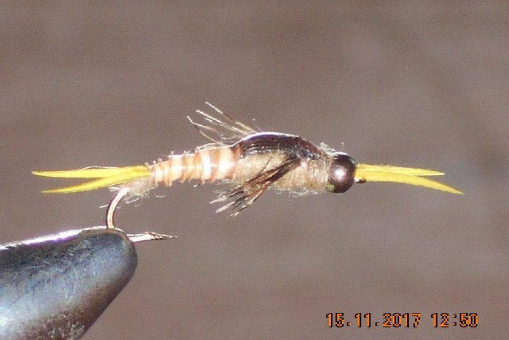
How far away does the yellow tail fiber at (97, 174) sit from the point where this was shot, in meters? 0.065 m.
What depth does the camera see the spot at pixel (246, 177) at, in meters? 0.070 m.
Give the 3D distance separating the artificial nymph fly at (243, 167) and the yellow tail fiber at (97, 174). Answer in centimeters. 1.2 cm.
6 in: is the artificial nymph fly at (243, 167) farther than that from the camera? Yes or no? No.
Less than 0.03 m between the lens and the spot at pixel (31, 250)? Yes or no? No.
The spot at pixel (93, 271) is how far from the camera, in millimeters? 57 mm.
